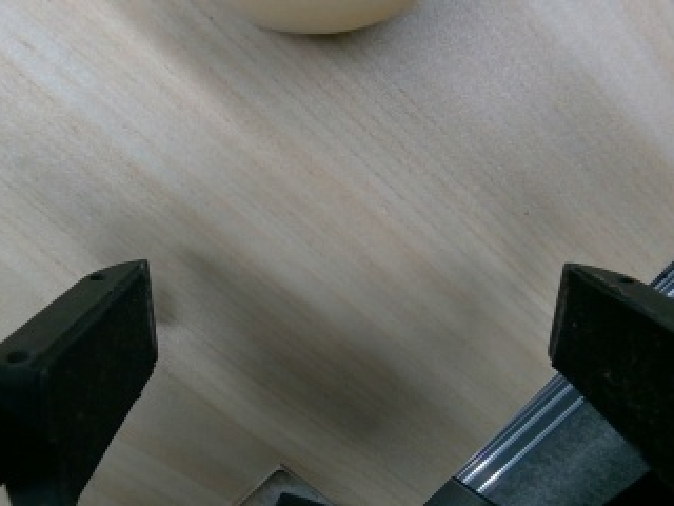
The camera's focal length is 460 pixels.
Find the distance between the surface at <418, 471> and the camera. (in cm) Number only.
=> 13.4
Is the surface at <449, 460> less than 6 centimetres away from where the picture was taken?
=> no
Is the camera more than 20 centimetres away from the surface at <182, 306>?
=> no
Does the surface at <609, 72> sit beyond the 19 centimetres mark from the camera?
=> no
